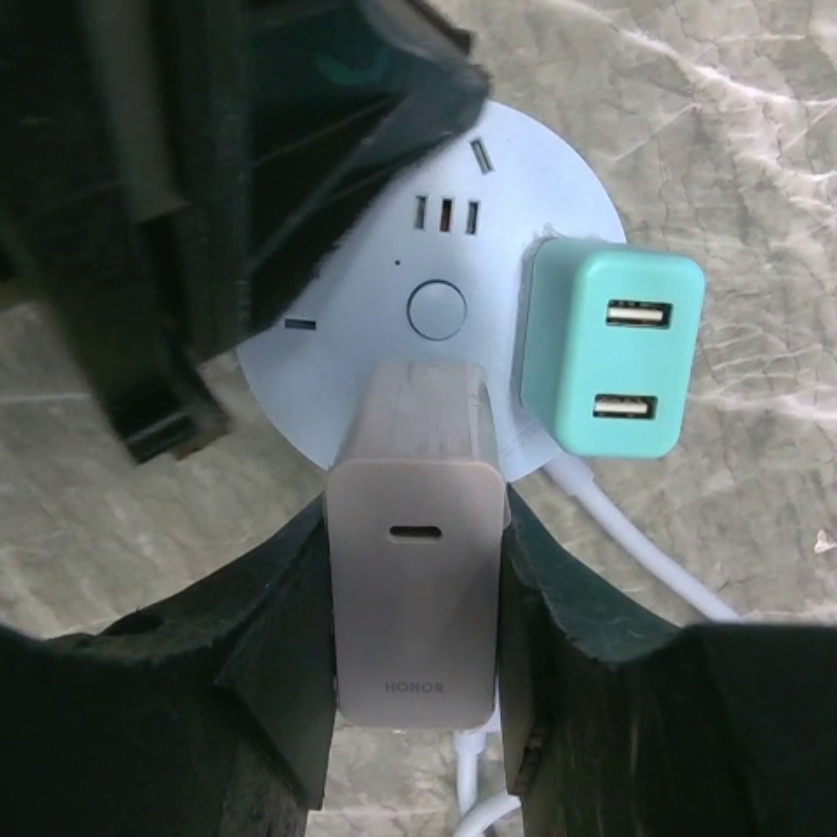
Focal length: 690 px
to get centred horizontally in the frame, the teal USB charger needs to go left.
In the image, the teal USB charger is, relative to the round white power socket, on the right.
